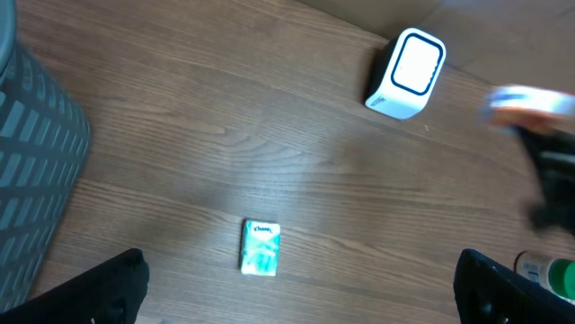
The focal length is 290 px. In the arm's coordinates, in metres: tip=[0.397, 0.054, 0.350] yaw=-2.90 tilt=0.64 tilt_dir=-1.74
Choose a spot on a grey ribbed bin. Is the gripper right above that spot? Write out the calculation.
Grey ribbed bin: pixel (45, 126)
Where the gripper would land: (220, 212)
Offset right in the image ≈ -0.158 m
Offset up in the image ≈ 0.081 m
Image right, in the arm's axes = (cos(yaw), sin(yaw)) = (cos(-2.90), sin(-2.90)) = (-0.971, -0.239)
Image up, in the arm's axes = (-sin(yaw), cos(yaw)) = (0.239, -0.971)
Move = offset right × image right + offset up × image up = -0.158 × (-0.971, -0.239) + 0.081 × (0.239, -0.971) = (0.173, -0.041) m
Goal = tip + move = (0.397, 0.054) + (0.173, -0.041) = (0.570, 0.013) m
Length of the move = √(0.173² + (-0.041)²) = 0.178 m
Lined up (within 0.02 m)? 0.178 ≥ 0.02, so no
